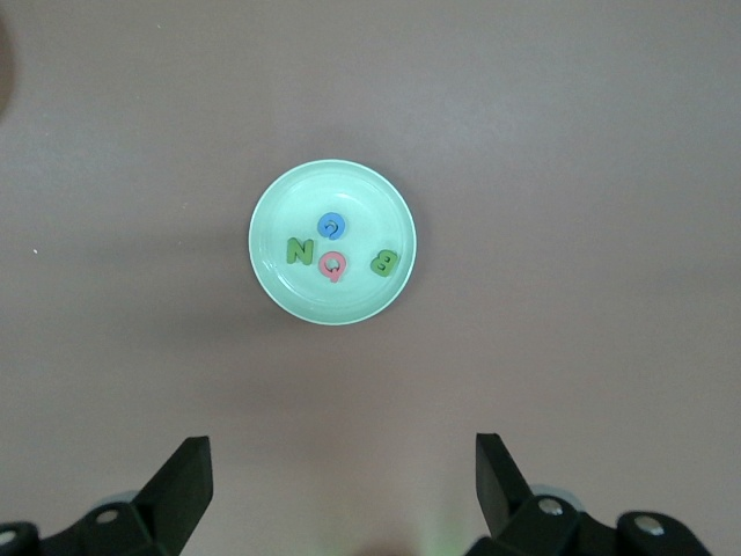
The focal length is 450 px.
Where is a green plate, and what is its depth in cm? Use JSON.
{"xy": [332, 236], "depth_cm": 54.8}
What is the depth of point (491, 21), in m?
0.498
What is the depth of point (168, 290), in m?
0.568
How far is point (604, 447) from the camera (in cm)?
62.7
